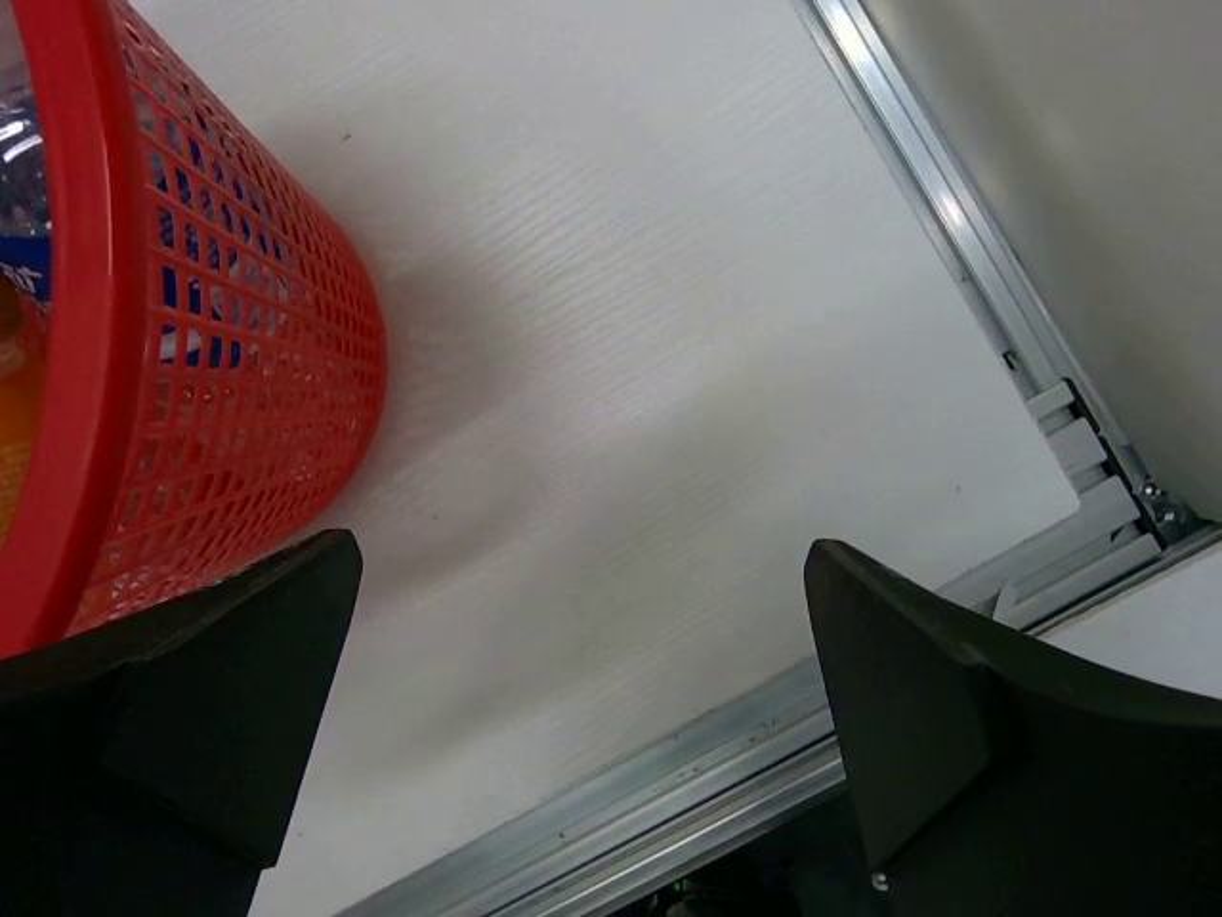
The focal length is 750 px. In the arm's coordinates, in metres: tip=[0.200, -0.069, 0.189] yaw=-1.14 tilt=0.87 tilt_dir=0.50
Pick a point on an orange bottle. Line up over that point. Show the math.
Orange bottle: at (23, 371)
Spot straight below the gripper: (632, 501)
Error right in the picture ≈ -0.162 m
Error up in the picture ≈ 0.042 m
Picture right, in the arm's axes = (cos(yaw), sin(yaw)) = (cos(-1.14), sin(-1.14)) = (0.418, -0.909)
Picture up, in the arm's axes = (-sin(yaw), cos(yaw)) = (0.909, 0.418)
Move = error right × picture right + error up × picture up = -0.162 × (0.418, -0.909) + 0.042 × (0.909, 0.418) = (-0.030, 0.165) m
New position = tip + move = (0.200, -0.069) + (-0.030, 0.165) = (0.170, 0.096) m
Length of the move = √((-0.030)² + 0.165²) = 0.168 m
Already lined up (within 0.02 m)? 0.168 ≥ 0.02, so no
